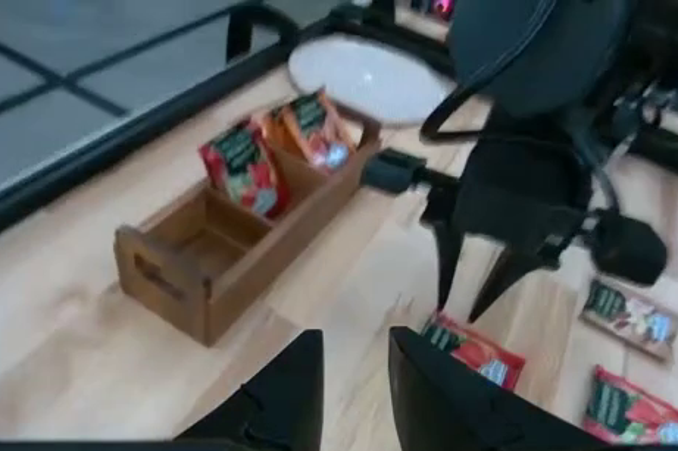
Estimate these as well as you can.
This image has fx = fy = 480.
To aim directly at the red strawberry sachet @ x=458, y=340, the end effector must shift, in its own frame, down.
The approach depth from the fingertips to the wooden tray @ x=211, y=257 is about 24.4 cm.
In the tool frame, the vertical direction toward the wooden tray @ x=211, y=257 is down.
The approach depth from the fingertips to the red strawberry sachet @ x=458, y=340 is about 21.7 cm.
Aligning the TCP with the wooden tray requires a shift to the left.
